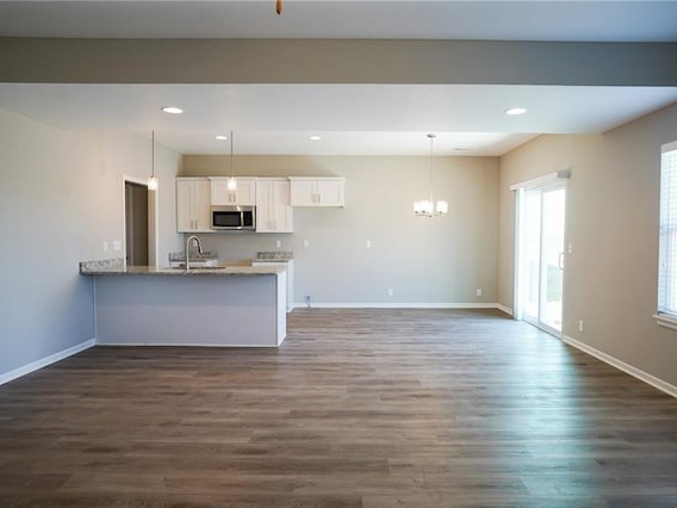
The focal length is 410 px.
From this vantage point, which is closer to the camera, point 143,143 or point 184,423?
point 184,423

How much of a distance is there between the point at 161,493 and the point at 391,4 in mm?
3088

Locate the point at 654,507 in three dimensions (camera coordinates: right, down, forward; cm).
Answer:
(157, 126, 198)

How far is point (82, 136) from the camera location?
15.5 feet

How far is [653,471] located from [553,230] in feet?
12.4

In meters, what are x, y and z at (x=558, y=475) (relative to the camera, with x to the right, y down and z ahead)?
(1.23, 1.23, 2.24)

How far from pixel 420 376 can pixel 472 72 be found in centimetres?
265

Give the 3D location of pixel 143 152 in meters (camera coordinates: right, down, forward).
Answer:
(-2.83, -1.48, 6.10)

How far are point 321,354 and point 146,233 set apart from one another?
3.89 m

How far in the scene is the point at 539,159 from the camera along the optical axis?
227 inches

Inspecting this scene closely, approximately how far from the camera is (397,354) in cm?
457

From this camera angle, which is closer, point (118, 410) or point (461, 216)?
point (118, 410)

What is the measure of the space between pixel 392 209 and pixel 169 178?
3878 mm

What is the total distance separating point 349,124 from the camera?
4163 mm

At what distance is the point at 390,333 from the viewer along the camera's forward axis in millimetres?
5577

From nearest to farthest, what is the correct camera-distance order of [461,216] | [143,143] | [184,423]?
[184,423] → [143,143] → [461,216]

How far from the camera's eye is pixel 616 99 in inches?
126

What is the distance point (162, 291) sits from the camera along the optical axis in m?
4.96

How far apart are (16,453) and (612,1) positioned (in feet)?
14.9

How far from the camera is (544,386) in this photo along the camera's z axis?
3.55m

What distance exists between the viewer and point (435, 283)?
295 inches

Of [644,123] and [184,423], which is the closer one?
[184,423]

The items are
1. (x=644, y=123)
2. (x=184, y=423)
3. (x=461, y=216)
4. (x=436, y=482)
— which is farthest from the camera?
(x=461, y=216)
